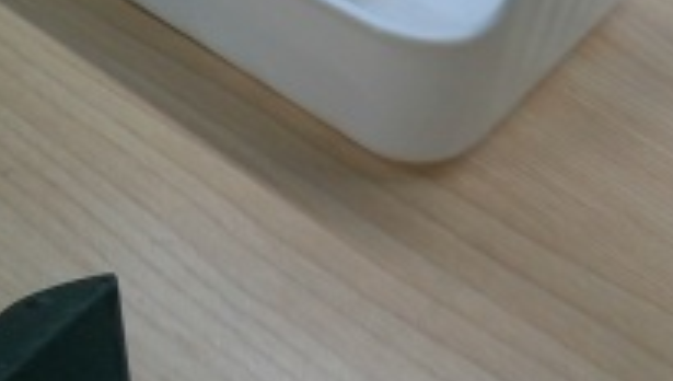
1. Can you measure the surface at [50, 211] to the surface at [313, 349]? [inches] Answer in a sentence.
From the surface at [50, 211] to the surface at [313, 349] it is 3.0 in.
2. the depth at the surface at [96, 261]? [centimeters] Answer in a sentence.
From the viewpoint of this photo, the surface at [96, 261] is 17.4 cm away.
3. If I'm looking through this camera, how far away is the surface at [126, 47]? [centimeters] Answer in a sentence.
Looking through the camera, the surface at [126, 47] is about 22.4 cm away.
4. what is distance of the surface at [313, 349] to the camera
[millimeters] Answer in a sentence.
The surface at [313, 349] appears at a camera distance of 159 mm.
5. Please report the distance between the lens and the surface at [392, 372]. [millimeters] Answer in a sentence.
The z-distance from the camera to the surface at [392, 372] is 155 mm.
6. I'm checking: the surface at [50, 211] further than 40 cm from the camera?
no
